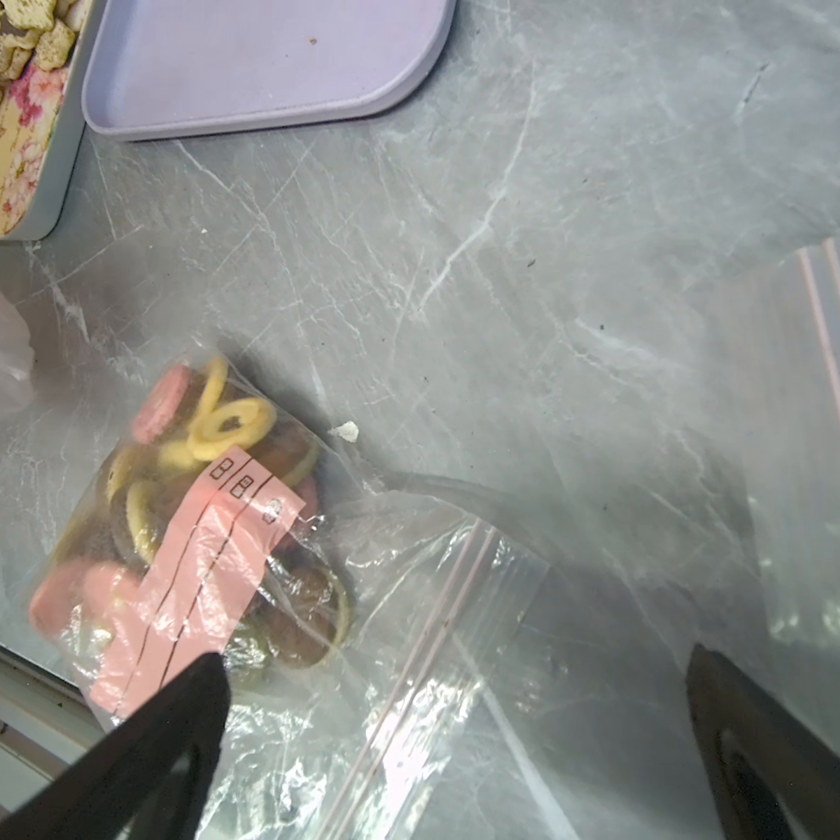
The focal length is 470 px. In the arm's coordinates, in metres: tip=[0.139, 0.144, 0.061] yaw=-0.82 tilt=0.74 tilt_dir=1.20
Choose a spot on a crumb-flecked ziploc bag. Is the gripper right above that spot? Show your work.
Crumb-flecked ziploc bag: at (229, 544)
Where the gripper would land: (527, 619)
Offset right in the image ≈ -0.084 m
Offset up in the image ≈ 0.021 m
Image right, in the arm's axes = (cos(yaw), sin(yaw)) = (cos(-0.82), sin(-0.82)) = (0.682, -0.731)
Image up, in the arm's axes = (-sin(yaw), cos(yaw)) = (0.731, 0.682)
Move = offset right · image right + offset up · image up = -0.084 · (0.682, -0.731) + 0.021 · (0.731, 0.682) = (-0.042, 0.076) m
Goal = tip + move = (0.139, 0.144) + (-0.042, 0.076) = (0.097, 0.220) m
Distance to move = √((-0.042)² + 0.076²) = 0.087 m
Lined up (within 0.02 m)? 0.087 ≥ 0.02, so no
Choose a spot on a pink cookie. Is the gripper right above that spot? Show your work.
Pink cookie: at (159, 412)
Where the gripper would land: (527, 619)
Offset right in the image ≈ -0.131 m
Offset up in the image ≈ 0.063 m
Image right, in the arm's axes = (cos(yaw), sin(yaw)) = (cos(-0.82), sin(-0.82)) = (0.682, -0.731)
Image up, in the arm's axes = (-sin(yaw), cos(yaw)) = (0.731, 0.682)
Move = offset right · image right + offset up · image up = -0.131 · (0.682, -0.731) + 0.063 · (0.731, 0.682) = (-0.043, 0.139) m
Goal = tip + move = (0.139, 0.144) + (-0.043, 0.139) = (0.096, 0.283) m
Distance to move = √((-0.043)² + 0.139²) = 0.145 m
Lined up (within 0.02 m)? 0.145 ≥ 0.02, so no
